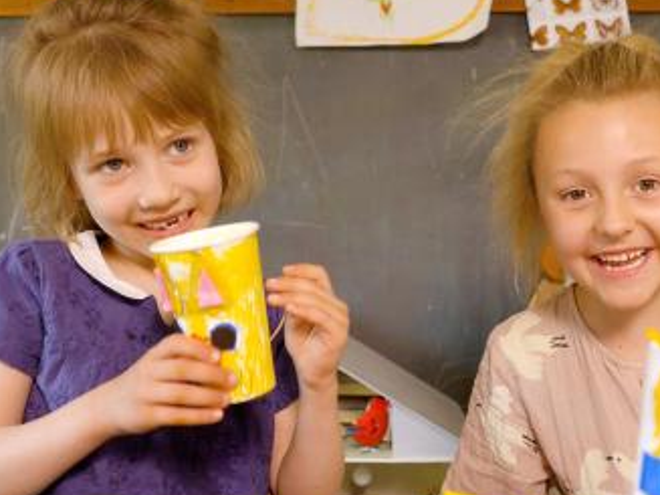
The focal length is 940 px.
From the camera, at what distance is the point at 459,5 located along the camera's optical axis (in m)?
2.27

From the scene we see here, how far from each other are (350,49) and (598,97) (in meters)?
1.40

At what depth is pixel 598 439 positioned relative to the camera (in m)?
0.99

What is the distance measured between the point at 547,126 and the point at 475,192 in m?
1.33

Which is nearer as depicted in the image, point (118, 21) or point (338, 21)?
point (118, 21)

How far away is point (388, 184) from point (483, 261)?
30 centimetres

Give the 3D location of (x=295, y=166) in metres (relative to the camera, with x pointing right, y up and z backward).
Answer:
(-0.08, 0.20, -2.37)

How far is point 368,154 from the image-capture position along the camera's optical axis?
2.35 m

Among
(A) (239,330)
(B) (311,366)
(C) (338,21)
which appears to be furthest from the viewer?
(C) (338,21)

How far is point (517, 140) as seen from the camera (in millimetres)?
1096

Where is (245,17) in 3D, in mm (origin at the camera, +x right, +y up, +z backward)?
(-204, 558, -2335)

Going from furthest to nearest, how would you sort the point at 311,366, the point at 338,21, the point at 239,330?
1. the point at 338,21
2. the point at 311,366
3. the point at 239,330

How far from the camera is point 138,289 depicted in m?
0.99

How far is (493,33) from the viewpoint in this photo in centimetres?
229

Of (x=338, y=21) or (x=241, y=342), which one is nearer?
(x=241, y=342)

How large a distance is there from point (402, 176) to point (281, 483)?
1.42 m

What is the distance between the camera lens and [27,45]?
1010 mm

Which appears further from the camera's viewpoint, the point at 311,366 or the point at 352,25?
the point at 352,25

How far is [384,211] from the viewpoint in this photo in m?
2.35

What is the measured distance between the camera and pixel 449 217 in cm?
234

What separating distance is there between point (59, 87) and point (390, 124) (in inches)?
58.3

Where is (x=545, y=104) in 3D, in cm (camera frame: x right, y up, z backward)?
(24, 16, -103)

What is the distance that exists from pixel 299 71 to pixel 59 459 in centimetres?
164
